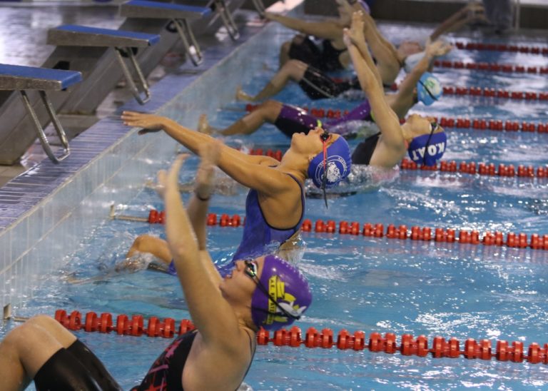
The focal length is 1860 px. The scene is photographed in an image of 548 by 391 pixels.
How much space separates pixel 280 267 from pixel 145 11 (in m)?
9.85

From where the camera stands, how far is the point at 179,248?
4.71 meters

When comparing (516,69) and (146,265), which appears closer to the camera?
(146,265)

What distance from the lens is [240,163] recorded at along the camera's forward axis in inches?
302

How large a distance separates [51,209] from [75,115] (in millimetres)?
4322

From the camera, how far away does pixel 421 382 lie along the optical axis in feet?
25.5

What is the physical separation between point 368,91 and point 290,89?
810cm

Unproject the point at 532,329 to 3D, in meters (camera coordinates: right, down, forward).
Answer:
(1.25, 0.64, 8.98)

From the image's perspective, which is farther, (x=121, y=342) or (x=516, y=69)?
(x=516, y=69)

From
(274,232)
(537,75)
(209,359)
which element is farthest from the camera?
(537,75)

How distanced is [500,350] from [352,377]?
84cm

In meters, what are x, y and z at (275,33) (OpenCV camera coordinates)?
(0.02, -2.12, 24.31)

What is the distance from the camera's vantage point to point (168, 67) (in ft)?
60.4

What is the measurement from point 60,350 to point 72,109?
8434 millimetres

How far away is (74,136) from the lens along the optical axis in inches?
501

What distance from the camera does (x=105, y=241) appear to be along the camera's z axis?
10734mm

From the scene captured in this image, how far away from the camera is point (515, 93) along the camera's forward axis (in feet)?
65.2

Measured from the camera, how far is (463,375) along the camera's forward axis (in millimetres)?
7953

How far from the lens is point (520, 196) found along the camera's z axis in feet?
44.2

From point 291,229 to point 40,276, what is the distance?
1684mm

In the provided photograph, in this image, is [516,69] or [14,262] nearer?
[14,262]

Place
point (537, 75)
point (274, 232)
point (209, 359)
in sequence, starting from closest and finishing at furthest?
1. point (209, 359)
2. point (274, 232)
3. point (537, 75)

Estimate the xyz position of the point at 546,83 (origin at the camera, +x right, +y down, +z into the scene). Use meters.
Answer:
(3.16, -1.30, 21.56)
